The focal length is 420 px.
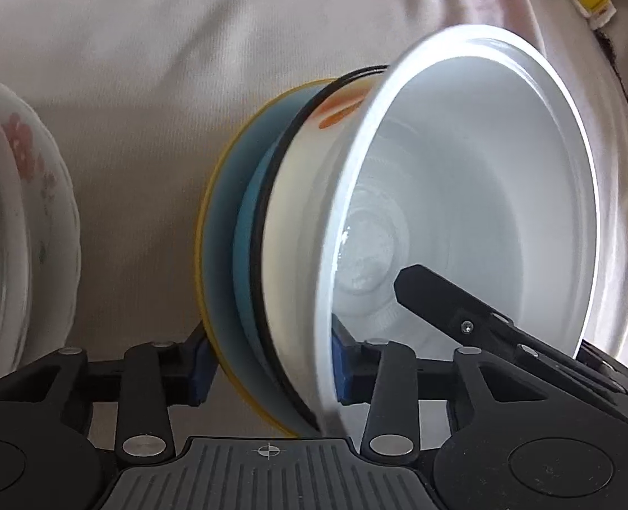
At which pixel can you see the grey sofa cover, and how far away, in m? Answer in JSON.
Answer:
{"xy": [154, 21], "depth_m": 0.211}

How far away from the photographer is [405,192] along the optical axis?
6.78 inches

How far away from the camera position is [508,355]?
0.135 metres

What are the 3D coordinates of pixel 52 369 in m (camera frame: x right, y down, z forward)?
(-0.058, 0.027, 0.079)

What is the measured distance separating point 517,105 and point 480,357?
0.106 meters

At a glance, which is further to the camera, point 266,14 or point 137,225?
point 266,14

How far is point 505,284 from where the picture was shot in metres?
0.178

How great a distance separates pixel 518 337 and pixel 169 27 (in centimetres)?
24.2

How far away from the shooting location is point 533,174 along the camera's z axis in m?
0.168

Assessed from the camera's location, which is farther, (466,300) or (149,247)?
(149,247)

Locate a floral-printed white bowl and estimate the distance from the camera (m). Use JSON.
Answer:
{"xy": [42, 167], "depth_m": 0.145}

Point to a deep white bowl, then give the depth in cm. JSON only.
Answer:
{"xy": [479, 212], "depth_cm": 17.3}

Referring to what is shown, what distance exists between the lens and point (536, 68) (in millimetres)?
131

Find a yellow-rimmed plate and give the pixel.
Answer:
(210, 245)

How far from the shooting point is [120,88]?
19.7 centimetres

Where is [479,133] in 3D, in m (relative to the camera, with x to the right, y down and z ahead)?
(0.067, -0.047, 0.155)

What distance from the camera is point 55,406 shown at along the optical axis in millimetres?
64

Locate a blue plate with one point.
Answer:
(246, 256)

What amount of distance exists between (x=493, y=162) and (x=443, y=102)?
3.5 centimetres

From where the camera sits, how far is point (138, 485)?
0.167ft

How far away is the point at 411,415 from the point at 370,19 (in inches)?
11.13
